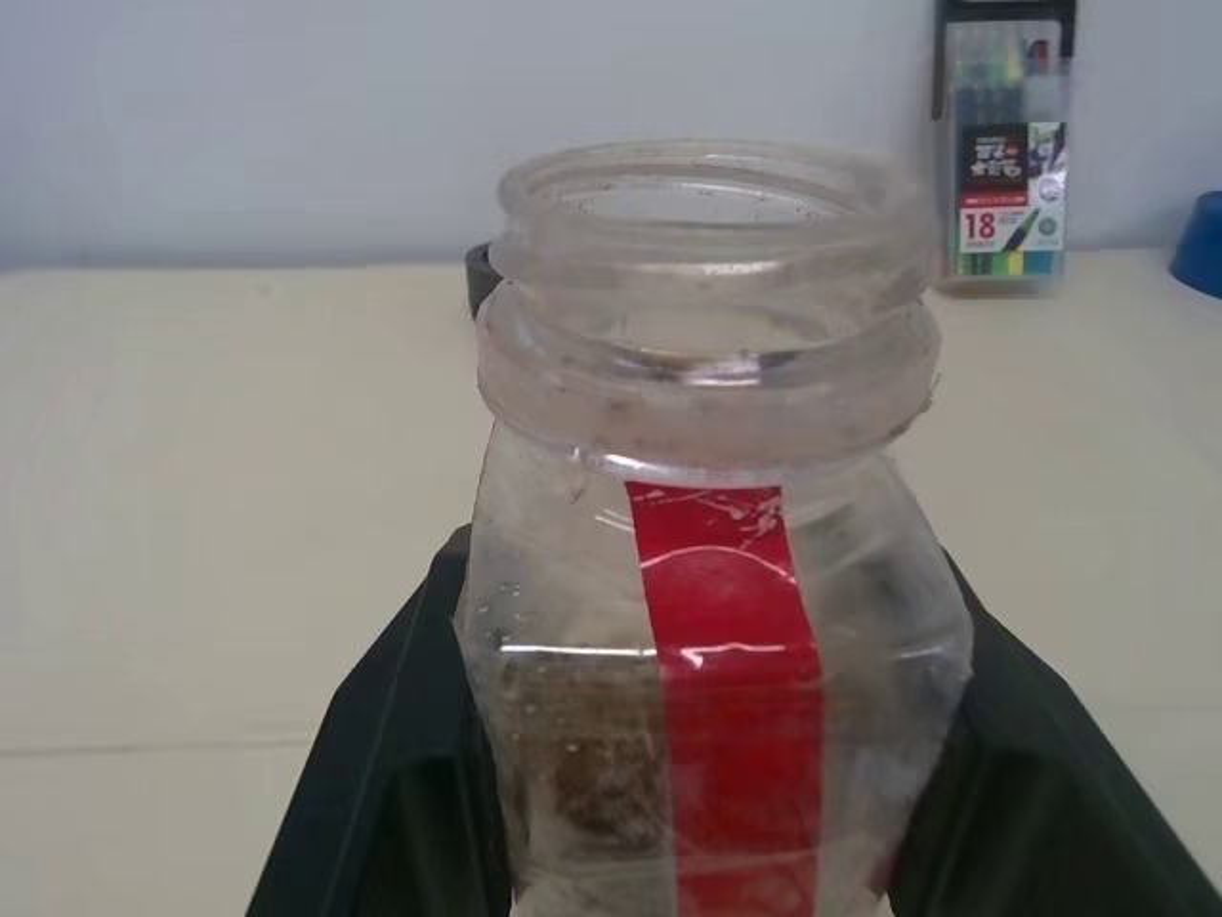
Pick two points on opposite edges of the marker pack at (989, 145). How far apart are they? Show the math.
Physical size: about 7.5 cm
Edges: (940, 143), (1068, 150)
Apparent size = sqrt((1068 - 940)^2 + (150 - 143)^2) = 128 px
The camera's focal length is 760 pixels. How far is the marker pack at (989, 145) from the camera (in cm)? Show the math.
Depth = focal length * physical size / apparent size = 760 * 7.5 / 128 = 44.5 cm
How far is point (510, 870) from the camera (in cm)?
6.7
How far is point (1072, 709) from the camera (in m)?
0.064
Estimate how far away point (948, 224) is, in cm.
45.4
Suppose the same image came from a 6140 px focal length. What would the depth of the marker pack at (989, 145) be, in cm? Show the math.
Depth = focal length * physical size / apparent size = 6140 * 7.5 / 128 = 359.8 cm
